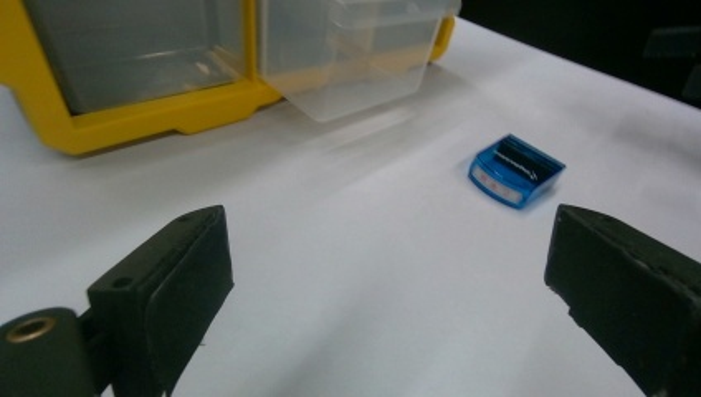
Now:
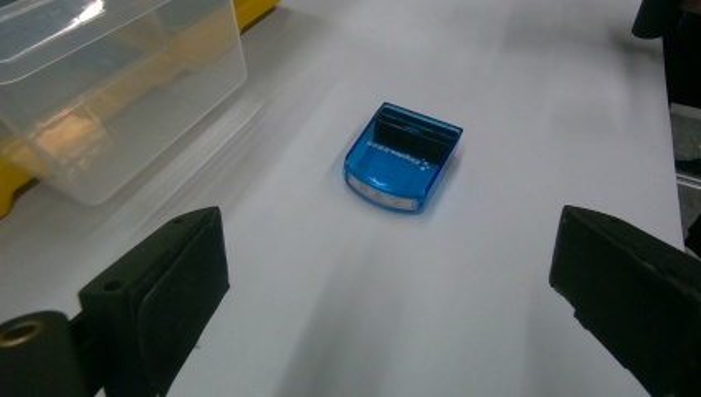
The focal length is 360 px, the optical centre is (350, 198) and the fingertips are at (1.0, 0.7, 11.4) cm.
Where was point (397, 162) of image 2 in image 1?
[514, 168]
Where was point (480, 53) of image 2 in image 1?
[589, 135]
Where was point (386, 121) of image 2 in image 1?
[509, 144]
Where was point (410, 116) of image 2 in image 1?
[527, 147]
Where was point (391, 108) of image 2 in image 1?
[514, 139]
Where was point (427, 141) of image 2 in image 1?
[537, 164]
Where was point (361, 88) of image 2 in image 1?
[488, 127]
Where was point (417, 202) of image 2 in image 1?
[522, 197]
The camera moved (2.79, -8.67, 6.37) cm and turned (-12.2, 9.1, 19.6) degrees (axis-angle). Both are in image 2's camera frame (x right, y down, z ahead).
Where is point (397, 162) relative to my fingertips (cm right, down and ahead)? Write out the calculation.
Same point in image 1: (514, 168)
Lens distortion: small
Corrected for the turn = (514, 168) rotated by (12.2, -9.1, -19.6) degrees = (425, 49)
Disparity in y = 49 - 162 = -113 px
Pixels from centre = 49 - 198 = -149 px
Depth = (focal length * move down - pixels from centre * move ahead) / disparity = (360 * (-8.67) - (-149) * 6.37) / (-113) = (-3121.2 - (-949.13)) / (-113) = -2172.07 / (-113) = 19.2 cm
Right of the camera = (x - centre x) * depth / focal length = (397 - 350) * 19.2 / 360 = 2.5 cm
Down from the camera = (y - centre y) * depth / focal length = (162 - 198) * 19.2 / 360 = -1.9 cm
Offset = (right, down, depth) - fingertips = (2.5, -1.9, 19.2) - (1.0, 0.7, 11.4) = (1.5, -2.6, 7.8) cm
Would closing now pinch that exact spot? no
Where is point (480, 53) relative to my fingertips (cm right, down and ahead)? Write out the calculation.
Same point in image 1: (589, 135)
Lens distortion: small
Corrected for the turn = (589, 135) rotated by (12.2, -9.1, -19.6) degrees = (484, -7)
Disparity in y = -7 - 53 = -60 px
Pixels from centre = -7 - 198 = -205 px
Depth = (focal length * move down - pixels from centre * move ahead) / disparity = (360 * (-8.67) - (-205) * 6.37) / (-60) = (-3121.2 - (-1305.85)) / (-60) = -1815.35 / (-60) = 30.3 cm
Right of the camera: about 11.0 cm
Down from the camera: about -12.3 cm
Offset = (right, down, depth) - fingertips = (11.0, -12.3, 30.3) - (1.0, 0.7, 11.4) = (10.0, -13.0, 18.9) cm
Would closing now pinch that exact spot? no
